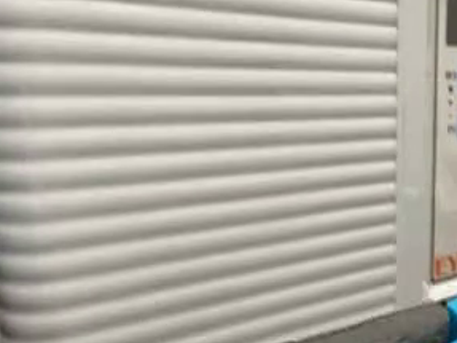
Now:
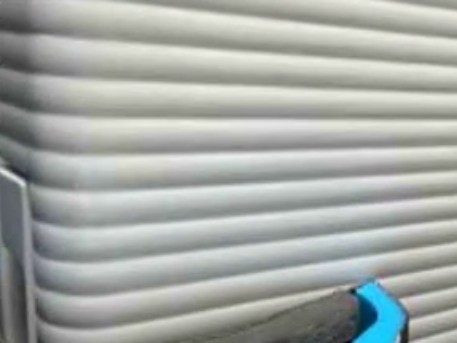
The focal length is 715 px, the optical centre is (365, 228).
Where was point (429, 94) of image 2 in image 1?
[338, 97]
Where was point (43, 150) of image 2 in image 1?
[0, 160]
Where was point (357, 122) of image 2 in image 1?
[275, 123]
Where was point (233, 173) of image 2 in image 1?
[167, 171]
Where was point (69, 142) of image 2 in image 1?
[22, 151]
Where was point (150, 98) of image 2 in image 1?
[89, 109]
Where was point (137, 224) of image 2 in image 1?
[86, 218]
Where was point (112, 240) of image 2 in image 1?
[65, 233]
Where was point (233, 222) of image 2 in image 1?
[171, 214]
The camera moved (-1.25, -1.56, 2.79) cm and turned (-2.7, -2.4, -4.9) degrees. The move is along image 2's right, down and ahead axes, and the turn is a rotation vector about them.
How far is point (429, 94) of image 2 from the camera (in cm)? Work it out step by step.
Same point in image 1: (338, 97)
Lens distortion: small
With the camera's turn undone = (338, 97) rotated by (2.7, 2.4, 4.9) degrees = (381, 61)
Shift in x = 381 - 429 = -48 px
Pixels from centre = 381 - 365 = 16 px
Depth = (focal length * move right - pixels from centre * move ahead) / shift = (715 * (-1.25) - 16 * 2.79) / (-48) = (-893.75 - 44.64) / (-48) = -938.39 / (-48) = 19.5 cm
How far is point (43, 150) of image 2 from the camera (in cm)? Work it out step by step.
Same point in image 1: (0, 160)
Lens distortion: small
With the camera's turn undone = (0, 160) rotated by (2.7, 2.4, 4.9) degrees = (43, 98)
Shift in y = 98 - 150 = -52 px
Pixels from centre = 98 - 228 = -130 px
Depth = (focal length * move down - pixels from centre * move ahead) / shift = (715 * (-1.56) - (-130) * 2.79) / (-52) = (-1115.4 - (-362.7)) / (-52) = -752.7 / (-52) = 14.5 cm
